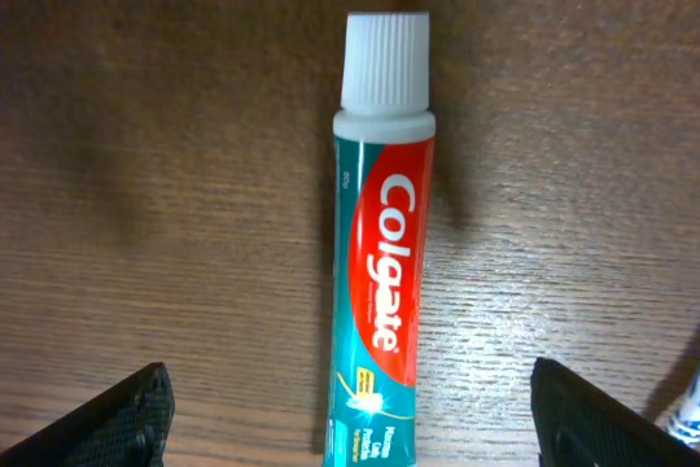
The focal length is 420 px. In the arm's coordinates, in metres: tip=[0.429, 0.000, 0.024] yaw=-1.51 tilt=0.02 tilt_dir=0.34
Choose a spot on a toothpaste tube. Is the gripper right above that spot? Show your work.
Toothpaste tube: pixel (385, 122)
Where the gripper would land: (339, 344)
Gap right in the image ≈ 0.009 m
Gap up in the image ≈ 0.057 m
Image right, in the arm's axes = (cos(yaw), sin(yaw)) = (cos(-1.51), sin(-1.51)) = (0.061, -0.998)
Image up, in the arm's axes = (-sin(yaw), cos(yaw)) = (0.998, 0.061)
Move = gap right * image right + gap up * image up = 0.009 * (0.061, -0.998) + 0.057 * (0.998, 0.061) = (0.057, -0.006) m
Target = tip + move = (0.429, 0.000) + (0.057, -0.006) = (0.486, -0.006) m
Length of the move = sqrt(0.057^2 + (-0.006)^2) = 0.057 m
Lined up (within 0.02 m)? 0.057 >= 0.02, so no
